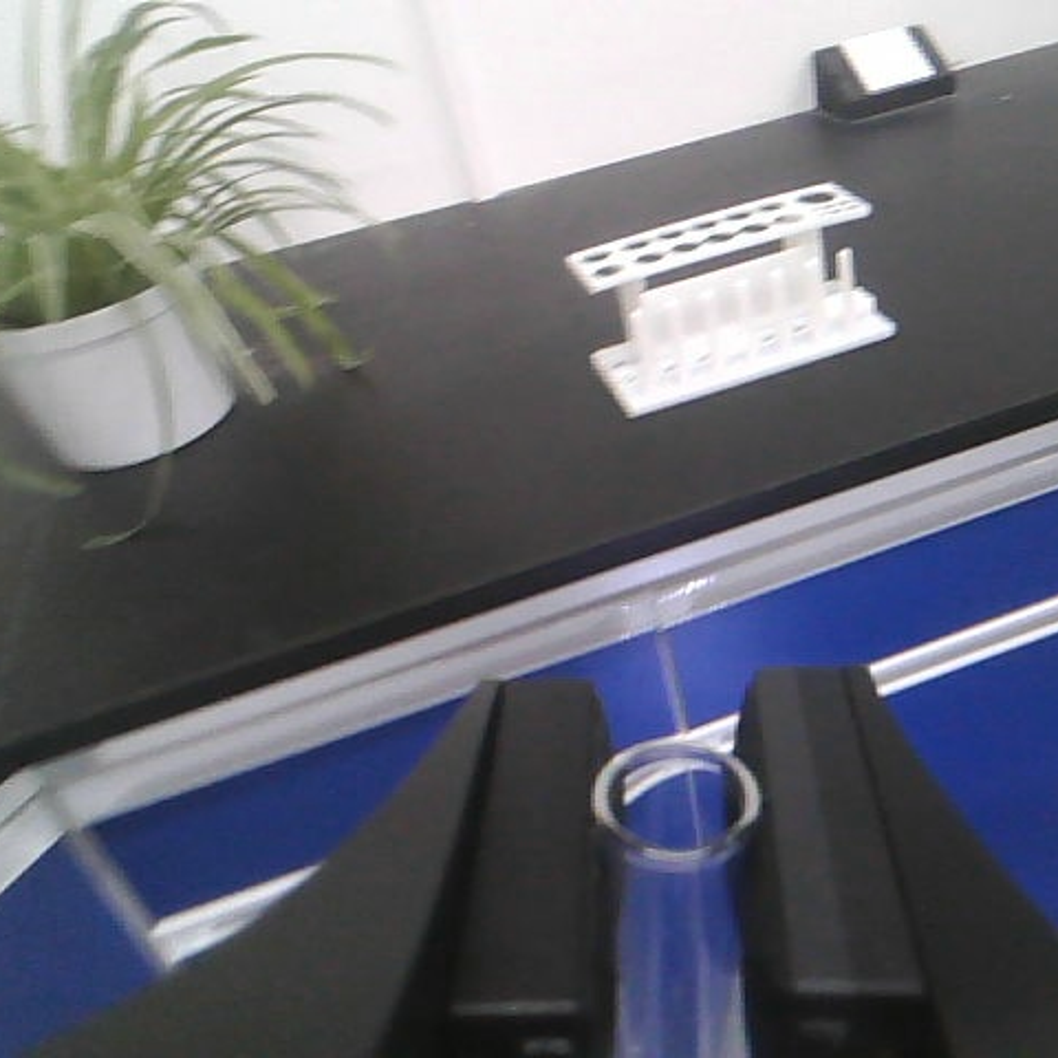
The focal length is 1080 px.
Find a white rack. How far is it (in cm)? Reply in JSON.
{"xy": [732, 325], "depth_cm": 80.8}
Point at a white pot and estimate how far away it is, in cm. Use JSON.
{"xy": [78, 375], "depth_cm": 78.7}
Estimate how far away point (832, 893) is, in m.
0.082
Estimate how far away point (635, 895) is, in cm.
9.4
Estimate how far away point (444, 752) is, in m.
0.101
